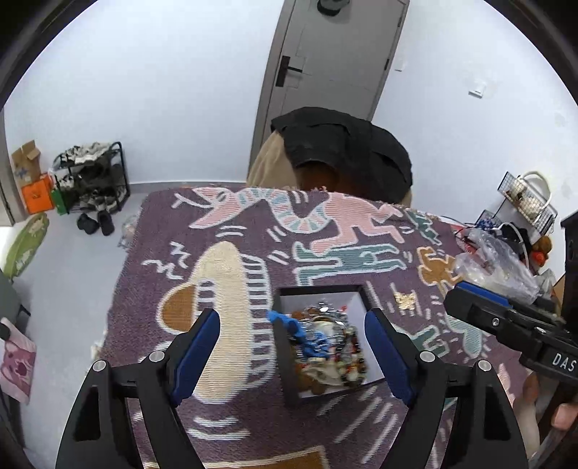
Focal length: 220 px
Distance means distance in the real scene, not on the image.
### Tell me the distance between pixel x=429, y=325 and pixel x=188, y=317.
35.2 cm

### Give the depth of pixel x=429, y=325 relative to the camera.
29.6 cm

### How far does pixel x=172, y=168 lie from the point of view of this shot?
145.1 cm

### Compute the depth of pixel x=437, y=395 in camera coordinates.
5.1 cm

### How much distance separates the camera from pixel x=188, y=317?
23.2 cm

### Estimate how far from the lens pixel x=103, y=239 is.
110.6 cm

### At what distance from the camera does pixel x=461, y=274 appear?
37.9 cm

